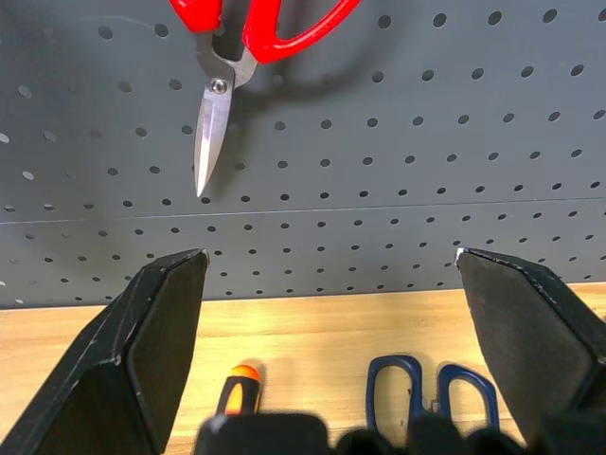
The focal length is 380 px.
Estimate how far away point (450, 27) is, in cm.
17.0
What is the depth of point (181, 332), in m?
0.08
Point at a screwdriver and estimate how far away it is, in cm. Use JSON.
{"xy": [238, 389], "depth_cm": 25.8}
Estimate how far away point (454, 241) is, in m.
0.28
